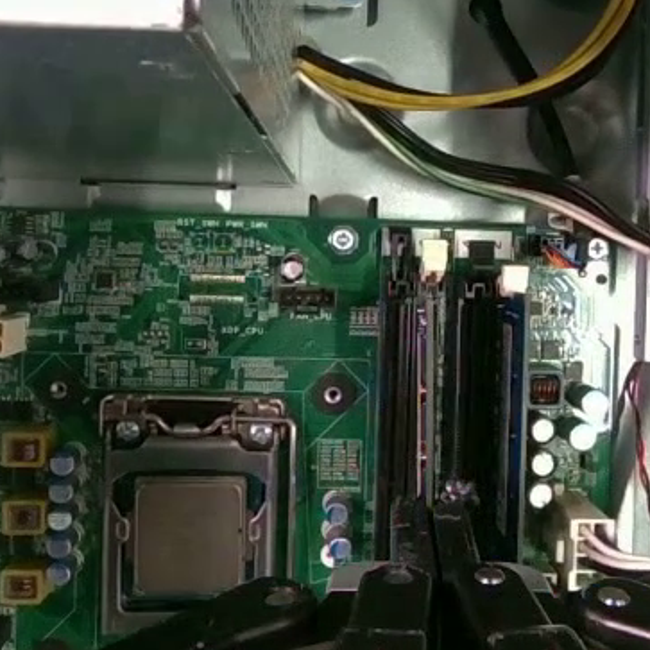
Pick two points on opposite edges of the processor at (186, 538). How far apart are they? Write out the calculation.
Physical size ≈ 3.0 cm
Opposite edges: (133, 538), (244, 538)
Apparent size = 244 − 133 = 111 px
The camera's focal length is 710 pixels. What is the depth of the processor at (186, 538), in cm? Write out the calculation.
Depth = focal length × physical size / apparent size = 710 × 3.0 / 111 = 19.2 cm
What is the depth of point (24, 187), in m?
0.20
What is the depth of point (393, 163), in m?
0.21
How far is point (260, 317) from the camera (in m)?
0.20
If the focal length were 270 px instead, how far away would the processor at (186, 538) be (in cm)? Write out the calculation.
Depth = focal length × physical size / apparent size = 270 × 3.0 / 111 = 7.3 cm
